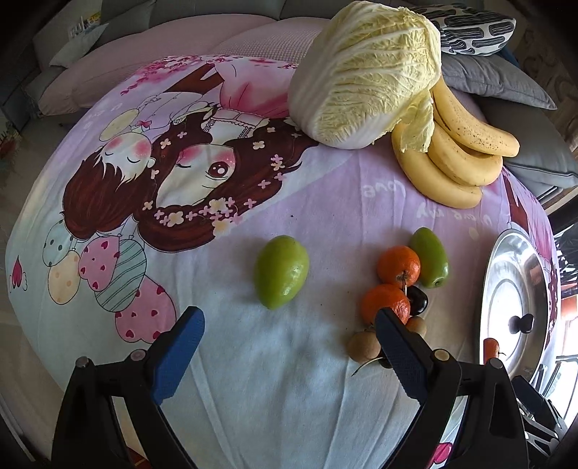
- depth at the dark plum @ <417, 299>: 161 millimeters
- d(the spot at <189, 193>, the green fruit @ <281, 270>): 123 millimeters
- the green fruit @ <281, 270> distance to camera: 150 millimeters
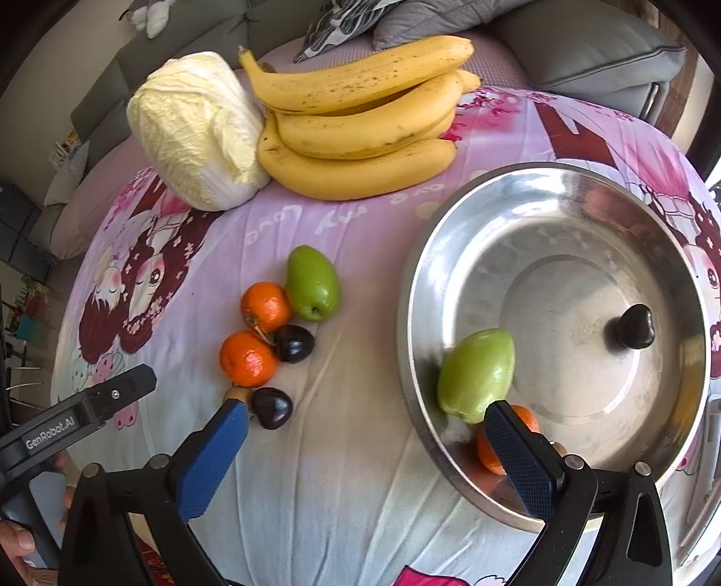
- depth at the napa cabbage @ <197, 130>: 163 millimeters
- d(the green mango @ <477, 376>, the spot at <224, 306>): 200 millimeters
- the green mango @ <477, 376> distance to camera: 125 millimeters
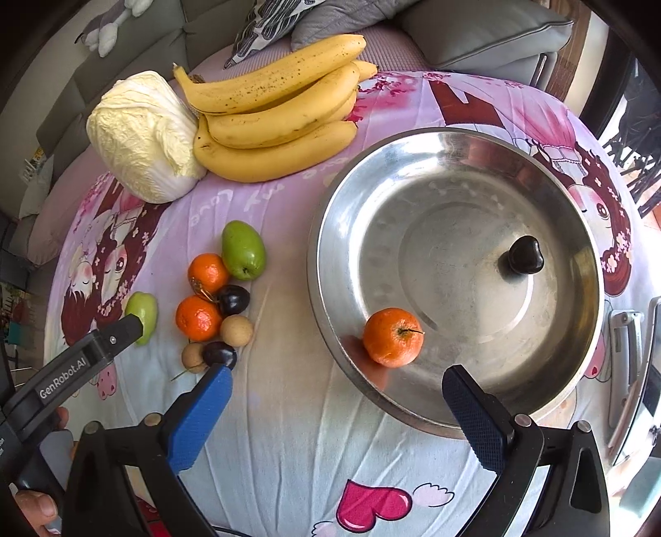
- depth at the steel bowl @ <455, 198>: 191 millimeters
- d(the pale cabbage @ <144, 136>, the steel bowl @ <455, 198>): 285 millimeters
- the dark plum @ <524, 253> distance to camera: 148 millimeters
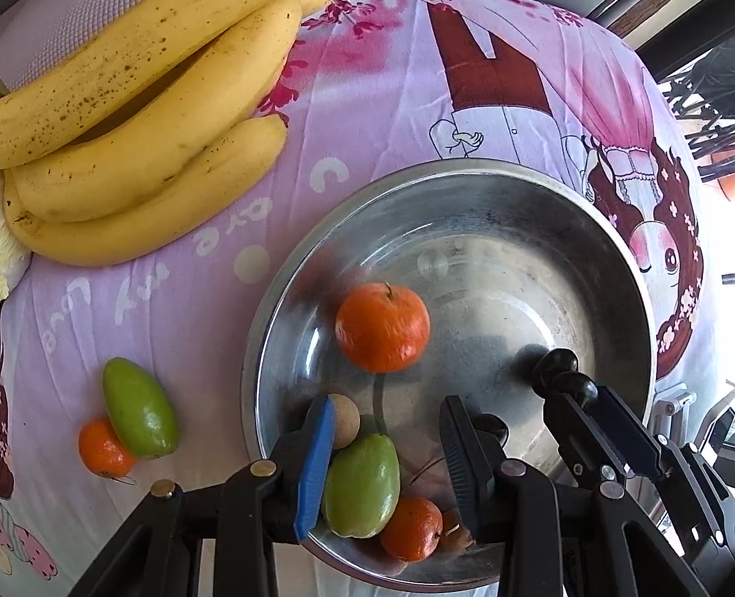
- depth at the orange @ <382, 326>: 134 millimeters
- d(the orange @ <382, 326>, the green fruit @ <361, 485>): 73 millimeters
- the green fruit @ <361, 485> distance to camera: 136 millimeters
